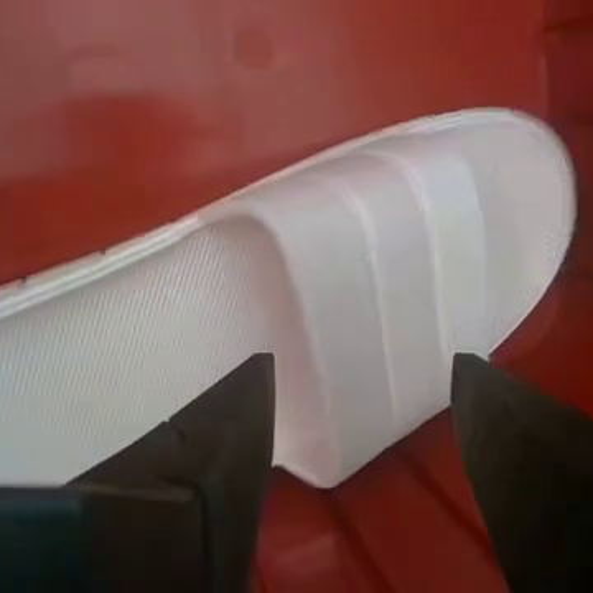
From the wrist camera view, is the pink slide located at (254,330) on the gripper's left side? Answer yes or no. -> yes
The pink slide located at (254,330) is how far from the camera? Tell me briefly. -> About 0.165 m.
